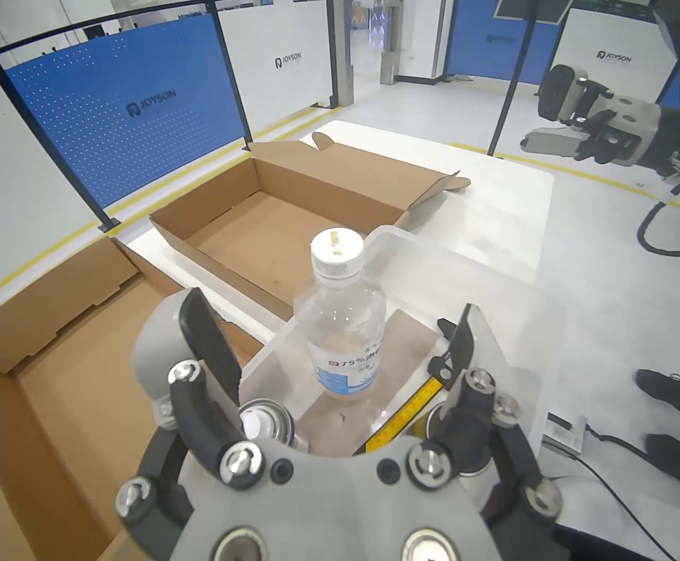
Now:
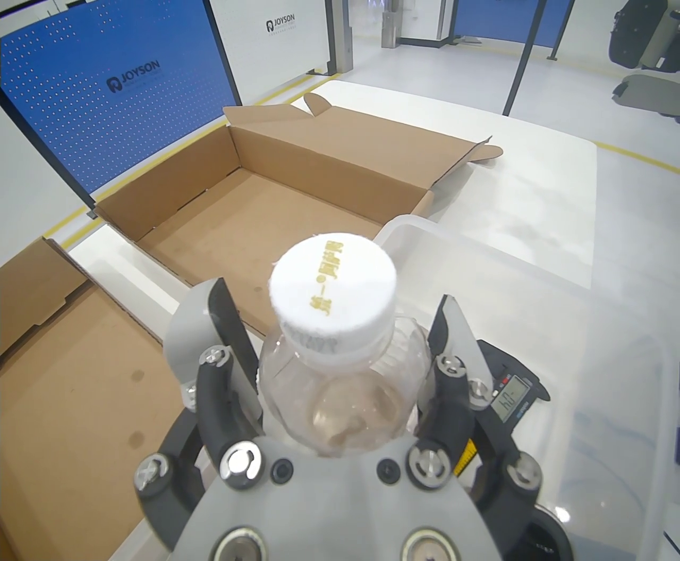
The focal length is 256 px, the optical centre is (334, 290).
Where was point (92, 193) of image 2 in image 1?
[105, 208]
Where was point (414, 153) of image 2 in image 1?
[398, 183]
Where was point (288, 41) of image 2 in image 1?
[295, 77]
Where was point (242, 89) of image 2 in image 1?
[251, 118]
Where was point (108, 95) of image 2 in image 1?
[127, 119]
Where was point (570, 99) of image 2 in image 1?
hidden
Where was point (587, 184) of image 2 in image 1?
[541, 207]
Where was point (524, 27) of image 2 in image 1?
[510, 67]
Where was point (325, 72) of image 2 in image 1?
[328, 105]
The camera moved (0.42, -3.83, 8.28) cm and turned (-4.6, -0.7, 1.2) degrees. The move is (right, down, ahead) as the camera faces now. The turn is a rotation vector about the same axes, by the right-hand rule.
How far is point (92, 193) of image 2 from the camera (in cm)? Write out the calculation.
In image 1: (105, 208)
Lens distortion: too large to triangulate
Depth by eye ≈ 168.7 cm
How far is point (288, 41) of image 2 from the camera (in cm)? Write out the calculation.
In image 1: (295, 77)
Lens distortion: too large to triangulate
Depth by eye ≈ 231.3 cm
